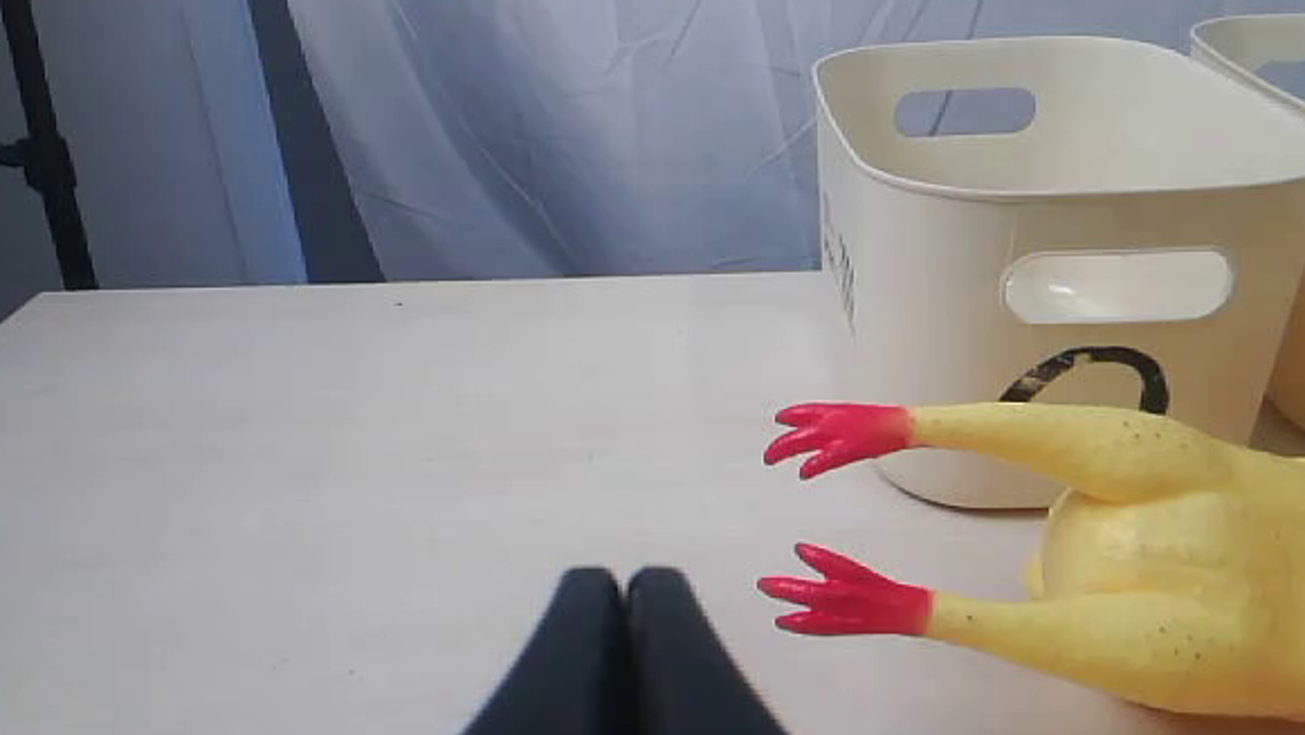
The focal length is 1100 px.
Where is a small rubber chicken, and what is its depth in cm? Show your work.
Position in the image: (1184, 569)
Endpoints: (1037, 669), (1080, 408)
Size in the image = √((1080 − 1037)² + (669 − 408)²) = 265 px
True size ≈ 7.9 cm
Depth = focal length × true size / size in the image = 1100 × 7.9 / 265 = 32.8 cm
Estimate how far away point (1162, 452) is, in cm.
33.2
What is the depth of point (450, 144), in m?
0.921
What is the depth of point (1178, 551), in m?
0.318
